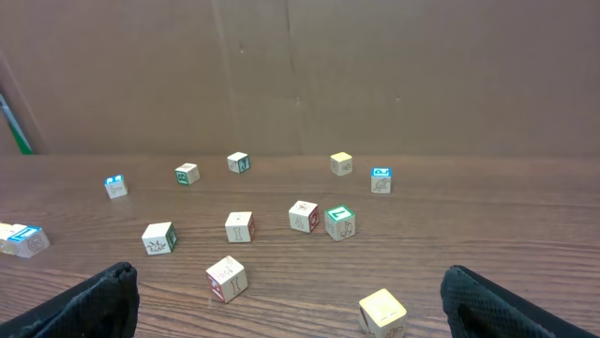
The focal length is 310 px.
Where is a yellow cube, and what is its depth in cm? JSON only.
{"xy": [382, 318], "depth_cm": 24.9}
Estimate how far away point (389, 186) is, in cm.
46.8
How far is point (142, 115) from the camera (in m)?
0.718
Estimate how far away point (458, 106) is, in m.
0.519
